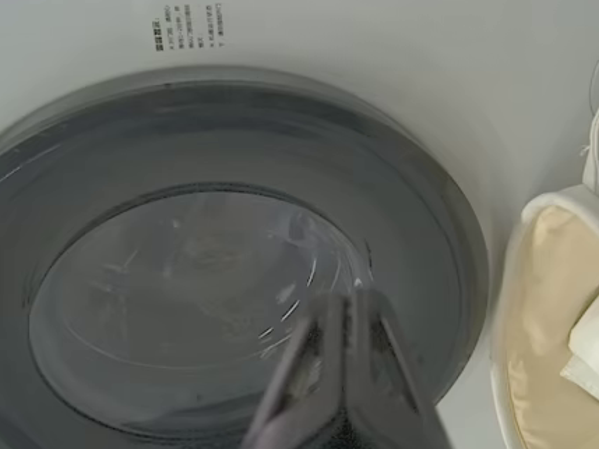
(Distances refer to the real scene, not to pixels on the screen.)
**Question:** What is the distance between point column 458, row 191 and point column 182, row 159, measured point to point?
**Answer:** Roughly 19.9 cm.

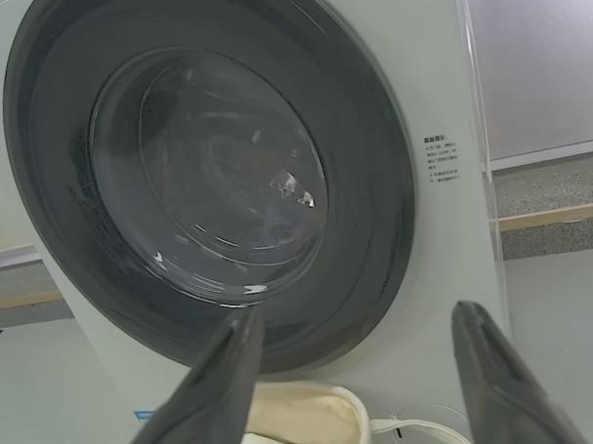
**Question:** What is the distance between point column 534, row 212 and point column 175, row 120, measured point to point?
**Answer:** Roughly 84.3 cm.

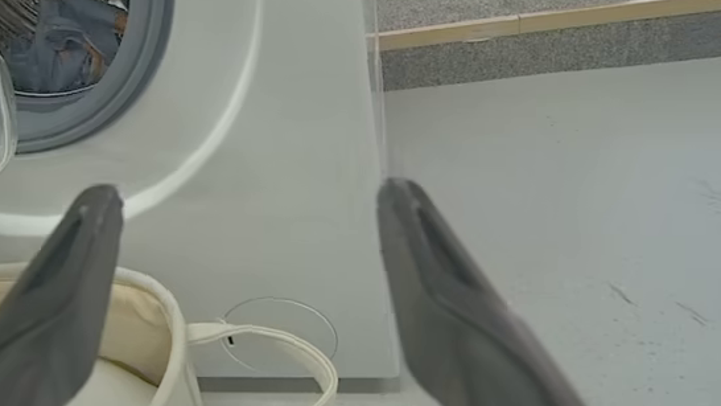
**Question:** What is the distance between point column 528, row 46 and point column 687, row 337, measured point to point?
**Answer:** Roughly 57.0 cm.

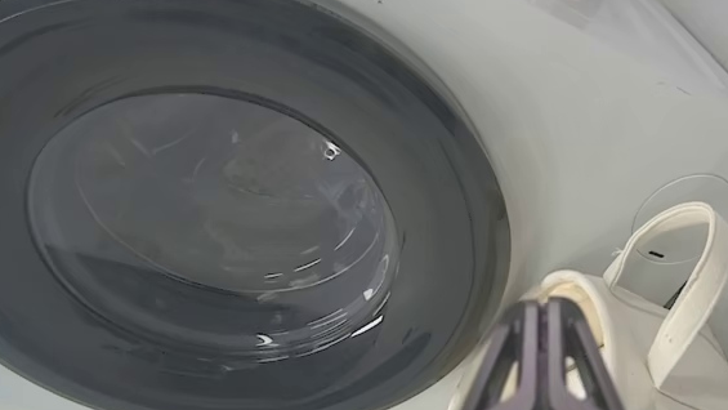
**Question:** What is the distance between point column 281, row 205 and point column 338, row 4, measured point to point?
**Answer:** Roughly 20.7 cm.

